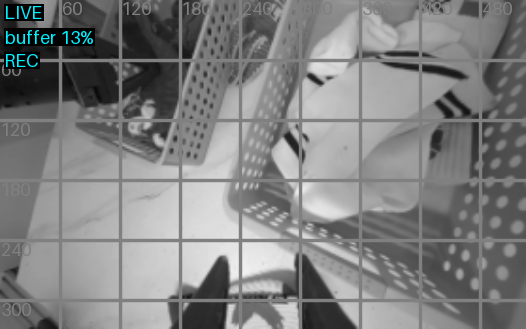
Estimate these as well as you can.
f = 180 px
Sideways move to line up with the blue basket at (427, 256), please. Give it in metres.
0.168 meters to the right
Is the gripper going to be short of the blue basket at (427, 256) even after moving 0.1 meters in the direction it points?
no
